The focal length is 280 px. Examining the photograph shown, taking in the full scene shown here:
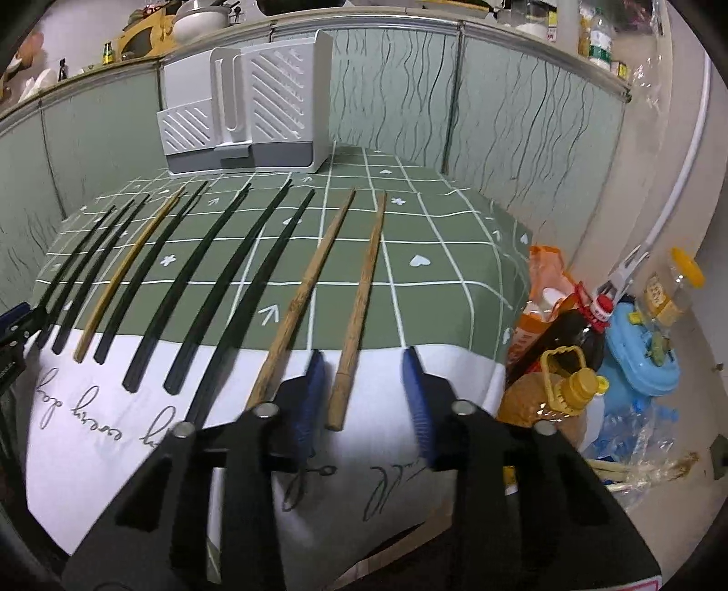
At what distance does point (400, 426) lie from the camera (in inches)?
4.40

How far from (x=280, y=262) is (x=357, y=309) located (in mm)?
67

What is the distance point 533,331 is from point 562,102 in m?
0.511

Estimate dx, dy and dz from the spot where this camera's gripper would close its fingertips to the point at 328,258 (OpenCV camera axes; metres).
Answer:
(-0.023, -0.059, 0.063)

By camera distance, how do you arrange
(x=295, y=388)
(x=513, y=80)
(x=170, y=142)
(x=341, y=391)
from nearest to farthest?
1. (x=295, y=388)
2. (x=341, y=391)
3. (x=170, y=142)
4. (x=513, y=80)

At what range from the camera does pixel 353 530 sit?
83 mm

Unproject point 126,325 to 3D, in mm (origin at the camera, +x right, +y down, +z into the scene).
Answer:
(-152, 23, 133)

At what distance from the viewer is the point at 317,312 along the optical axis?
0.155 m

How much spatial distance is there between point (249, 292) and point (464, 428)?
0.141m

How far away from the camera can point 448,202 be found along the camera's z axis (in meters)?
0.270

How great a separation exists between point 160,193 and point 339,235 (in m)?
0.268

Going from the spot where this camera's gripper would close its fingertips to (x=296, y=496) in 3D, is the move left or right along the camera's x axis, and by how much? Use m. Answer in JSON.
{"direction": "left", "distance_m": 0.026}

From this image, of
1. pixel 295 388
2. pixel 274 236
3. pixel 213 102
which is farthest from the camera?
pixel 213 102

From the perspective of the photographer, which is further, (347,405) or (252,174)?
(252,174)

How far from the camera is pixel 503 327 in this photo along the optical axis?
7.63 inches

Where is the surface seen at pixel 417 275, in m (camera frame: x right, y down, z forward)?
(0.037, -0.010, 0.183)

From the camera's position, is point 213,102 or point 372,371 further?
point 213,102

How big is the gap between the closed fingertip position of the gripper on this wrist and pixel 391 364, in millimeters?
14

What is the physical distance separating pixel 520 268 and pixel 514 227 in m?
0.072

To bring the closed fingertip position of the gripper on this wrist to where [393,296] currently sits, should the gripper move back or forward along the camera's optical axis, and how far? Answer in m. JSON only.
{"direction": "forward", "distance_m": 0.039}

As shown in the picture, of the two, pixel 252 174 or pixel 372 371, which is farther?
pixel 252 174

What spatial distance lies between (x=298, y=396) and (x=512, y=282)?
0.207 m

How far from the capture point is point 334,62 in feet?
1.582

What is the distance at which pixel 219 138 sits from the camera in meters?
0.291

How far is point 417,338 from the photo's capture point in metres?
0.144

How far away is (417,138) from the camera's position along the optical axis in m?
0.568

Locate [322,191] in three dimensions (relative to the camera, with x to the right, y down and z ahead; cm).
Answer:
(-3.9, -10.3, 27.4)
